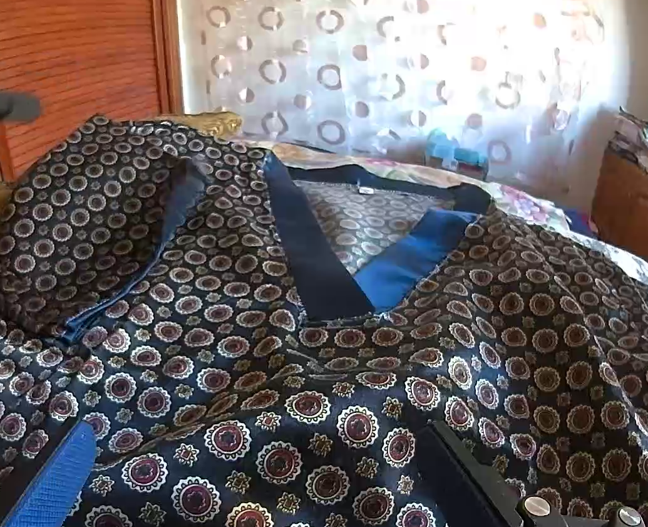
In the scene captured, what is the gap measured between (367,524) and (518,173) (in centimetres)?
215.1

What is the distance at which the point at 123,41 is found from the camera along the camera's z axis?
0.928 meters

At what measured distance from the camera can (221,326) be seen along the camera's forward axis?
7.85 inches

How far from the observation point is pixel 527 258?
0.239 metres

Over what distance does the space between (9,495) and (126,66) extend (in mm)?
1264

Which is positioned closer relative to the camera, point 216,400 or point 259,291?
point 216,400

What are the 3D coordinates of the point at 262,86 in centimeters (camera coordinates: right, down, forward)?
(-31.8, -102.7, 202.3)

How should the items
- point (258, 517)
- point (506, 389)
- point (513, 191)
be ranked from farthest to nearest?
point (513, 191) → point (506, 389) → point (258, 517)

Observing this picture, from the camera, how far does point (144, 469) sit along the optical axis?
0.103m

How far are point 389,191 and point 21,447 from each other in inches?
14.49

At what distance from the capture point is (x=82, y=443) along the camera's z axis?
81 mm

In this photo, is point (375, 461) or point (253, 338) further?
point (253, 338)

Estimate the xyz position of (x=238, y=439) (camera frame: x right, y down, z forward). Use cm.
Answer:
(-2.7, 5.7, 11.3)

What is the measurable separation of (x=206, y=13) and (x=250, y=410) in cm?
237.9

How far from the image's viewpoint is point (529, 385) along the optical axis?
167 millimetres

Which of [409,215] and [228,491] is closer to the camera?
[228,491]

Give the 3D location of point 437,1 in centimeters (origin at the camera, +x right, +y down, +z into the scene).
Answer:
(63.3, -133.8, 156.3)

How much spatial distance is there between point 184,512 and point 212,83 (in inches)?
93.31

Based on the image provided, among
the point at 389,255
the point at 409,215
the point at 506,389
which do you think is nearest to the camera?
the point at 506,389

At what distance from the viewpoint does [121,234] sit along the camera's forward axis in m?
0.259

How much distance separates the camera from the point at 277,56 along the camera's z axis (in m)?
1.914

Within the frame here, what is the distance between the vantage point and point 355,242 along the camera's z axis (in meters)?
0.281

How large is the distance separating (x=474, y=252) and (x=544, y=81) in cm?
195.5
